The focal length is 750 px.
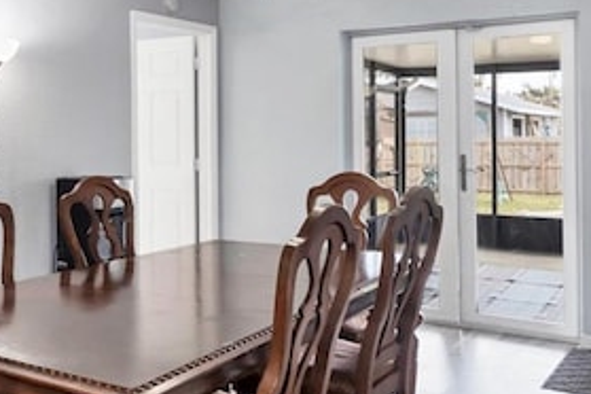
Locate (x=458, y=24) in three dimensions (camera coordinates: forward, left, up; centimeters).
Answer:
(517, -106, 116)

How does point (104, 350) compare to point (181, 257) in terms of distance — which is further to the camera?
point (181, 257)

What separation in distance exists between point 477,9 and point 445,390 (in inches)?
96.4

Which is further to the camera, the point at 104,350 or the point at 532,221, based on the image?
the point at 532,221

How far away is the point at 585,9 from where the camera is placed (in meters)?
4.79

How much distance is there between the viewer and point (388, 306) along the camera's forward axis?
8.39ft

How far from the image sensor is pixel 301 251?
6.04ft

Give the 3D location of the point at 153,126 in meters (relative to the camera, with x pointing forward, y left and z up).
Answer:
(5.67, 1.10, 0.55)

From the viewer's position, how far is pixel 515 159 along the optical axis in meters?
5.18

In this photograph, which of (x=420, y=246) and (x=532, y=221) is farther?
(x=532, y=221)

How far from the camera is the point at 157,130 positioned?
568cm

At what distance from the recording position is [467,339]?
4996 mm

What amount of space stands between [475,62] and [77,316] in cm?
378

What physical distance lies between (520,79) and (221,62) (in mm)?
2140

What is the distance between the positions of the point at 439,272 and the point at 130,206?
2.64 meters

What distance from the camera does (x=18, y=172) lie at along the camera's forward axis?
13.2 ft

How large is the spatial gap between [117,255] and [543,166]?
9.63ft

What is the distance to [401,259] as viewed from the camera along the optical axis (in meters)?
2.62

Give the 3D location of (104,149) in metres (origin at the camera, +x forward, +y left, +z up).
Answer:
(4.64, 1.22, 0.30)

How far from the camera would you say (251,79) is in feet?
18.9

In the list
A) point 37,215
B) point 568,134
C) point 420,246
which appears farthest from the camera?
point 568,134

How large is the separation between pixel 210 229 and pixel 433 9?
227 centimetres

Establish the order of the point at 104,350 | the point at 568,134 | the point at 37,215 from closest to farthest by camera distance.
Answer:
the point at 104,350 → the point at 37,215 → the point at 568,134
